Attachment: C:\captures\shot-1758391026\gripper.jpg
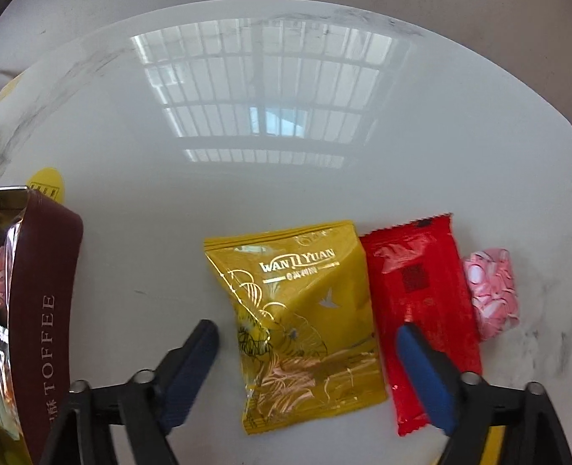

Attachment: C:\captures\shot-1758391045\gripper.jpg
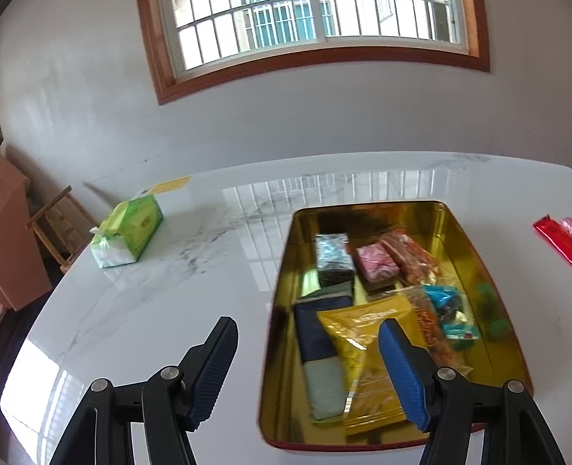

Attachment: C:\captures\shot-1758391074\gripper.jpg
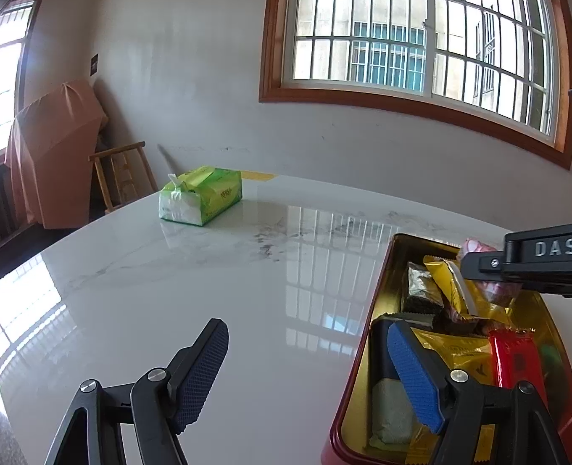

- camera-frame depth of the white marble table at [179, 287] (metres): 0.25
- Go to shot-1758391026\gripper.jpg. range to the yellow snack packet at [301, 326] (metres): 0.10
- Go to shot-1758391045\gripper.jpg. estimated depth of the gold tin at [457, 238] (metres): 0.22
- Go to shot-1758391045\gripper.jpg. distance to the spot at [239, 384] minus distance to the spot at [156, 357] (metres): -0.03
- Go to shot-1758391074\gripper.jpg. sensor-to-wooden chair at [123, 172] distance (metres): 1.36
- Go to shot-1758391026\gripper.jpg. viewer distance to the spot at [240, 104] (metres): 0.16
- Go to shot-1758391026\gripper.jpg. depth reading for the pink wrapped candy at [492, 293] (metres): 0.10
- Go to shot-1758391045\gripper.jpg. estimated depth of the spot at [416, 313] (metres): 0.18
